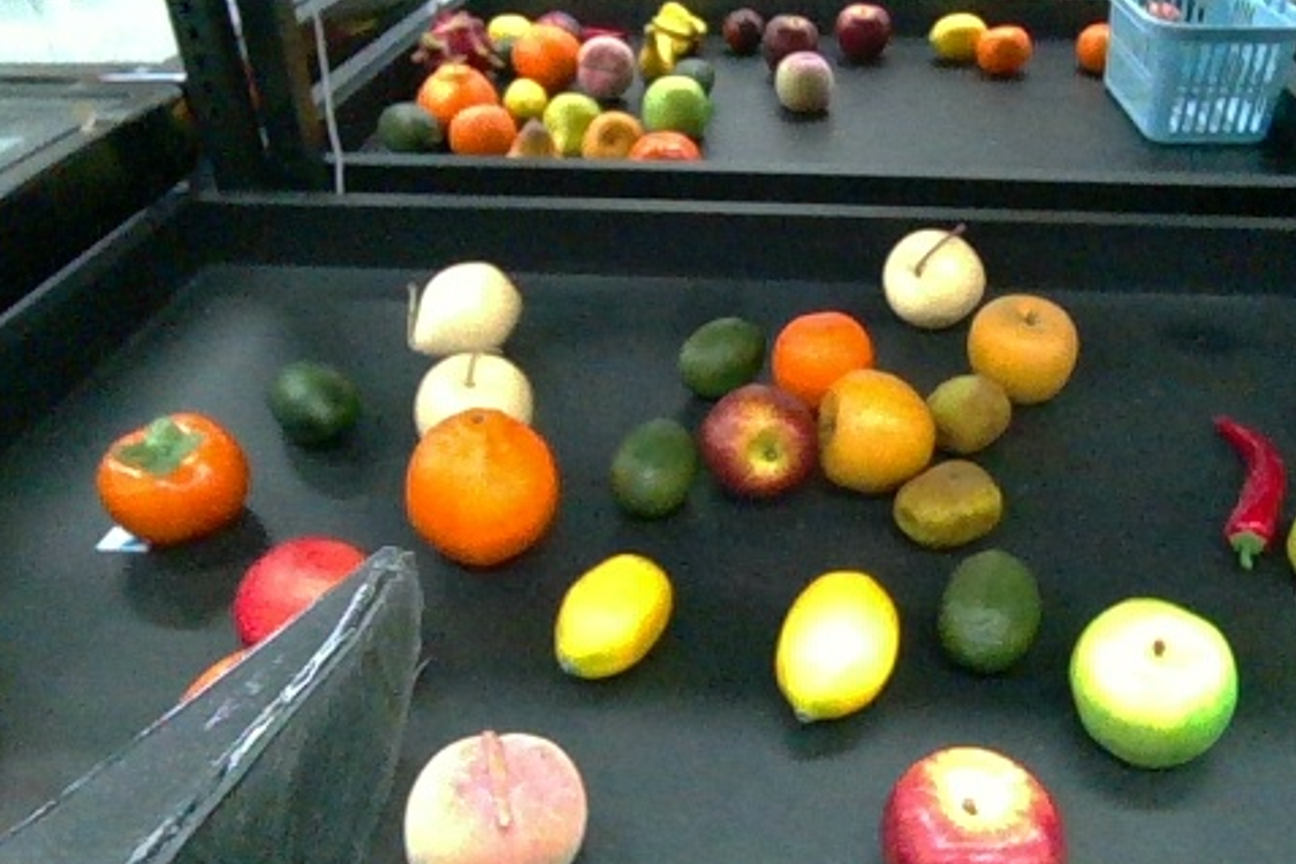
[request] An arrow in the image starts at the lemon near (838, 628) and ends at the red chili near (1248, 528). Ignoring vertical movement, which way does it point, right or left?
[reply] right
[request] Moving a pointer leftward across the image, is the dark green fruit near (658, 457) reached after the red apple near (971, 832)?
[reply] yes
[request] If every pixel's x is replaced by the image width minus x, which side of the red apple near (971, 832) does the dark green fruit near (658, 457) land on, right or left?
[reply] right
[request] Sweeping across the image from its left edge, which of the red chili near (1248, 528) or the lemon near (838, 628) would the gripper draw level with first?
[reply] the lemon
